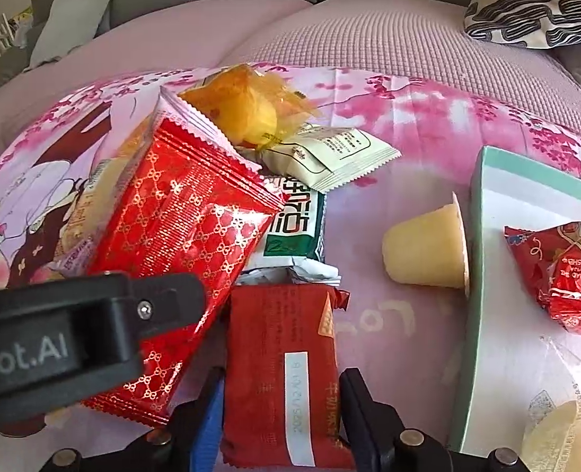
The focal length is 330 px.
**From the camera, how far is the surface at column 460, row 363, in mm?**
Roughly 116 mm

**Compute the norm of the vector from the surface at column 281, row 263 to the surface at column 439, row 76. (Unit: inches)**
Roughly 11.5 in

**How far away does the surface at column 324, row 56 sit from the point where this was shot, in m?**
Roughly 0.334 m

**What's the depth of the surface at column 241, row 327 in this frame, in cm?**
Roughly 11.2 cm

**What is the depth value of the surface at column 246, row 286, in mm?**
Roughly 124 mm

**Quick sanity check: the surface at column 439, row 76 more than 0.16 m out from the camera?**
Yep

